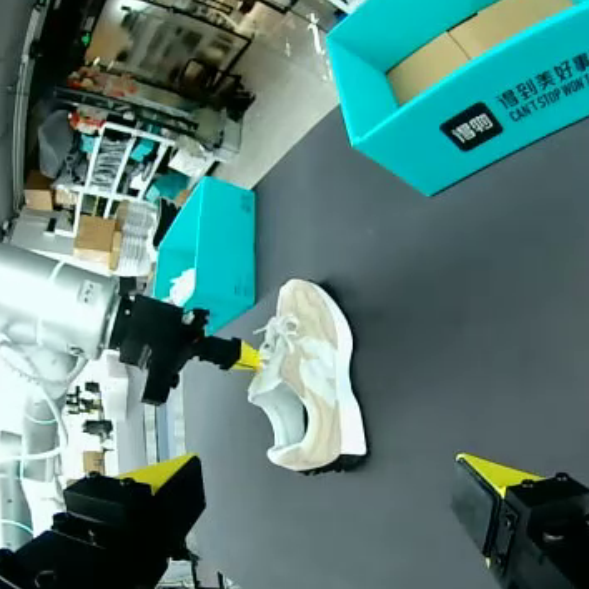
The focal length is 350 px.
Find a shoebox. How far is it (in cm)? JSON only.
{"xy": [203, 272], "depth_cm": 64.7}
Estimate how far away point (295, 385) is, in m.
0.42
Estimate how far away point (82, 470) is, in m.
3.37
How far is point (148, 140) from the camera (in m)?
2.82
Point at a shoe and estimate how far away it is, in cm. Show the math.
Location: (300, 388)
Endpoints: (251, 383), (348, 370)
Apparent span = sqrt((348 - 251)^2 + (383 - 370)^2) = 98 px
True span ≈ 13.1 cm
Distance = focal length * true span / apparent span = 350 * 13.1 / 98 = 46.8 cm
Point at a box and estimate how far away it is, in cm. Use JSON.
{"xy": [94, 247], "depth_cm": 237.1}
